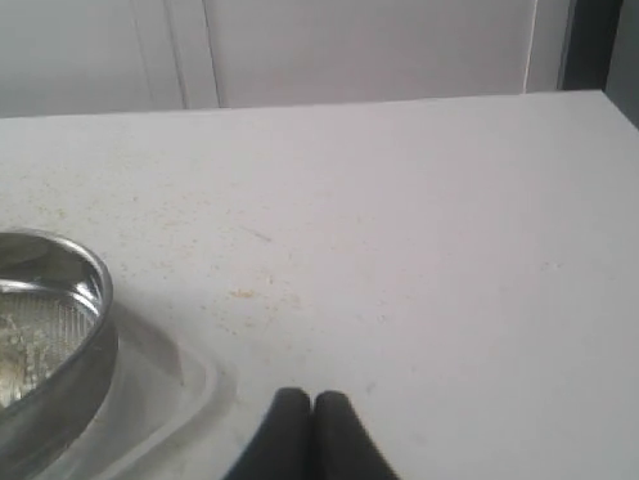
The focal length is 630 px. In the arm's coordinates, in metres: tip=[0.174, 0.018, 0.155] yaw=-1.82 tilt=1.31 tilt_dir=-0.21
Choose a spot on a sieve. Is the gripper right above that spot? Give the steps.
Sieve: pixel (5, 346)
Where the gripper would land: below the picture
Error right in the picture ≈ -0.191 m
Error up in the picture ≈ 0.194 m
Picture right, in the arm's axes = (cos(yaw), sin(yaw)) = (cos(-1.82), sin(-1.82)) = (-0.247, -0.969)
Picture up, in the arm's axes = (-sin(yaw), cos(yaw)) = (0.969, -0.247)
Move = error right × picture right + error up × picture up = -0.191 × (-0.247, -0.969) + 0.194 × (0.969, -0.247) = (0.235, 0.137) m
New position = tip + move = (0.174, 0.018) + (0.235, 0.137) = (0.409, 0.155) m
Length of the move = √(0.235² + 0.137²) = 0.272 m
Lined up (within 0.02 m)? 0.272 ≥ 0.02, so no
